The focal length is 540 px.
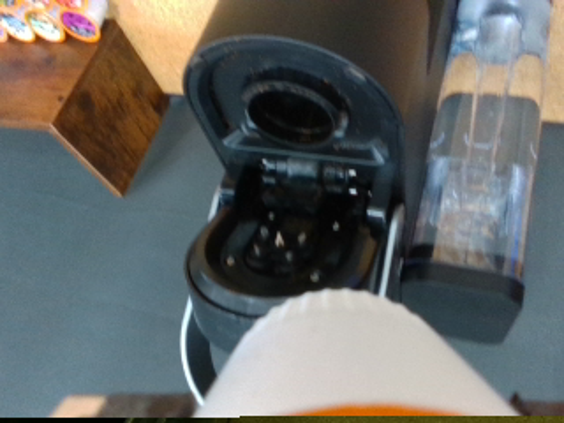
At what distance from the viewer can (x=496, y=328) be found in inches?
15.37

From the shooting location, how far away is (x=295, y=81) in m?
0.261

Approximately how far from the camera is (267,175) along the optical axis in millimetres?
335

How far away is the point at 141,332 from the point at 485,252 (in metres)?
0.399

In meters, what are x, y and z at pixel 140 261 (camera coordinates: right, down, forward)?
(-0.183, 0.062, 0.653)

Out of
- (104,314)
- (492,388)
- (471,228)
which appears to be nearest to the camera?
(471,228)

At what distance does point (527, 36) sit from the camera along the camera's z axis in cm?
44.8

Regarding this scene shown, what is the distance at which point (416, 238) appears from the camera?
14.60 inches

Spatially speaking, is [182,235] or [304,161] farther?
[182,235]

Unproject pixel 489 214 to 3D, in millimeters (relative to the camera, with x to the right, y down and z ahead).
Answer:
(135, 2, 369)

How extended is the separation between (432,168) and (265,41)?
202 millimetres

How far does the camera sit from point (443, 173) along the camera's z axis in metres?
0.394

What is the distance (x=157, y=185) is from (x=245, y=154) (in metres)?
0.407

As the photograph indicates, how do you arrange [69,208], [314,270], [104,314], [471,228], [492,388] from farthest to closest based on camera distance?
1. [69,208]
2. [104,314]
3. [492,388]
4. [471,228]
5. [314,270]

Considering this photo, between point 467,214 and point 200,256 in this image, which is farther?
point 467,214

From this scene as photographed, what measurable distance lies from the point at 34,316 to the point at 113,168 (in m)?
0.206

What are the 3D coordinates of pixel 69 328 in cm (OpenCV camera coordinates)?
(-25.6, 13.7, 62.7)

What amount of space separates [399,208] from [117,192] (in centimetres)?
49.8

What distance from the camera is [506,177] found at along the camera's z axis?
1.257 ft

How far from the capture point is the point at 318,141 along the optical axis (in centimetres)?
30.1

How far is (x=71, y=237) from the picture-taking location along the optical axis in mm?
699

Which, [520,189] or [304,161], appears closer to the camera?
[304,161]

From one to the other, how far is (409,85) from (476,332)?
222mm
